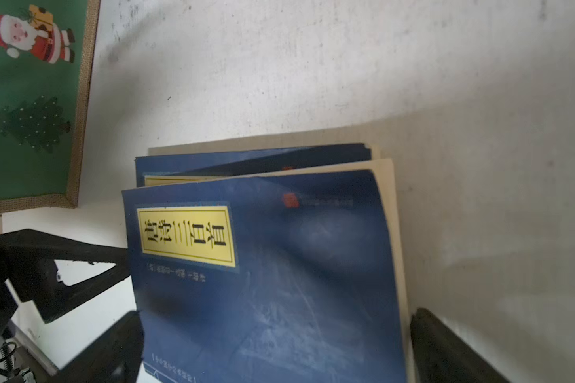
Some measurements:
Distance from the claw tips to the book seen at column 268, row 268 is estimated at 3.1 cm.
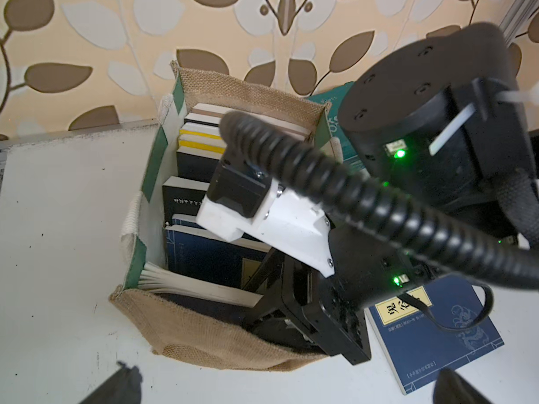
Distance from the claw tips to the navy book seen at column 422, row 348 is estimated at 42.0 cm.
